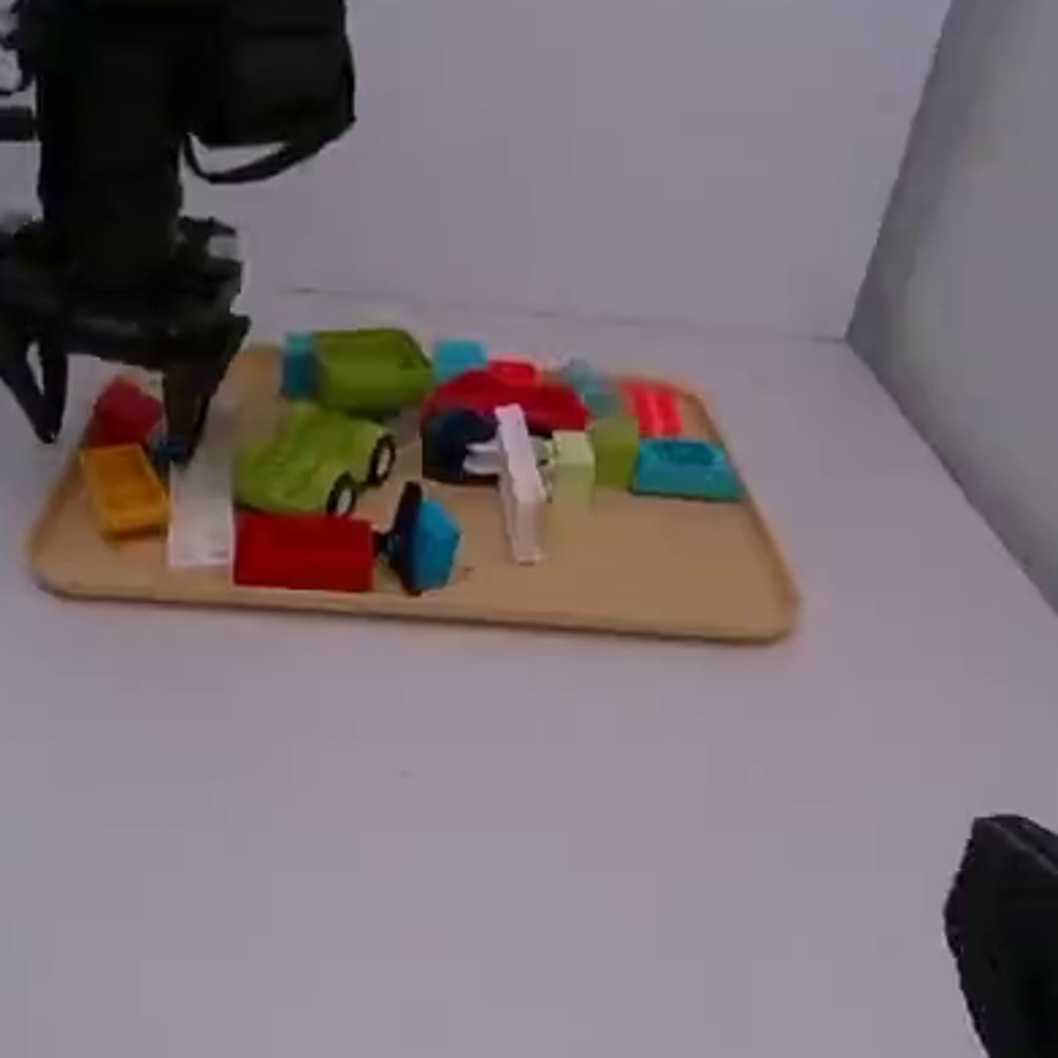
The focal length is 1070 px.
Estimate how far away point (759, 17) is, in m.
0.726
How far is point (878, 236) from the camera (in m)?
0.829
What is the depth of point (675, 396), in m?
0.707
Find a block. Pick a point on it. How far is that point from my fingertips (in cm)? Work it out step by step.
Where the fingertips would meet: pixel (454, 883), depth ~ 9.5 cm
Block: pixel (688, 469), depth ~ 60.8 cm
Forward = object depth - fingertip depth = 60.8 - 9.5 = 51.3 cm
Right of the fingertips ~ 13.7 cm
Down from the fingertips ~ -4.9 cm
Total distance = sqrt(forward**2 + right**2 + down**2) = sqrt(51.3**2 + 13.7**2 + (-4.9)**2) = 53.3 cm
